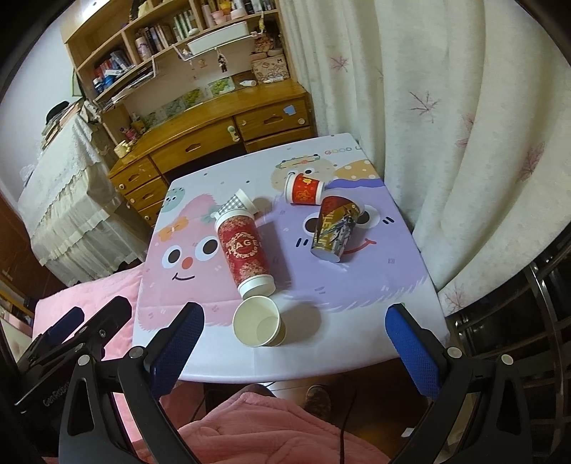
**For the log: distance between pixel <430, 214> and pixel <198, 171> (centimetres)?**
74.5 centimeters

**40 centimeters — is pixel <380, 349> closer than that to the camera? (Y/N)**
Y

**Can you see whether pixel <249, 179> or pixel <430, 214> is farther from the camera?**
Pixel <249, 179>

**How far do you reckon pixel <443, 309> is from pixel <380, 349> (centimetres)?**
14.0 centimeters

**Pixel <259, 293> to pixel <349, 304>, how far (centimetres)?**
16.1 centimeters

